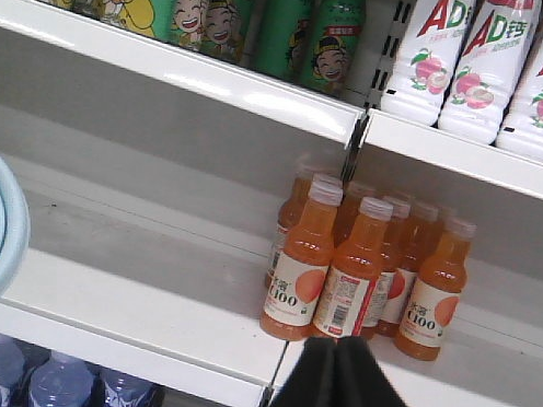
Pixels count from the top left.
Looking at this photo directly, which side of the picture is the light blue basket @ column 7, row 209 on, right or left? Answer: left
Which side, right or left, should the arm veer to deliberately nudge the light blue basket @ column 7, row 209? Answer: left
